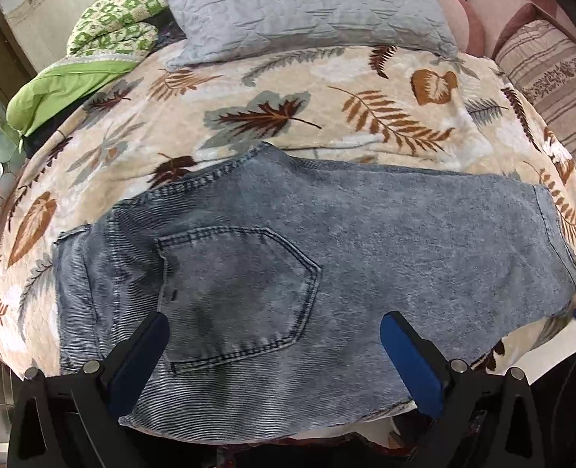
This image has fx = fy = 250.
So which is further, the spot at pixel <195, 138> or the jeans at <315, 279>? Of the spot at pixel <195, 138> and the jeans at <315, 279>, the more distant from the viewpoint is the spot at pixel <195, 138>.
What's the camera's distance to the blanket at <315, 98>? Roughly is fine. The range from the camera to the blanket at <315, 98> is 32 centimeters.
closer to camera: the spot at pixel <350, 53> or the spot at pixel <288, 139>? Of the spot at pixel <350, 53> and the spot at pixel <288, 139>, the one in front from the camera's view is the spot at pixel <288, 139>.
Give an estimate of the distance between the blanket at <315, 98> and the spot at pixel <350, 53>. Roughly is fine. Between the blanket at <315, 98> and the spot at pixel <350, 53>, the distance is 19 centimeters.
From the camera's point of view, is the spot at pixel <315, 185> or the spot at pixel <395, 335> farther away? Of the spot at pixel <395, 335> and the spot at pixel <315, 185>, the more remote from the camera is the spot at pixel <315, 185>.
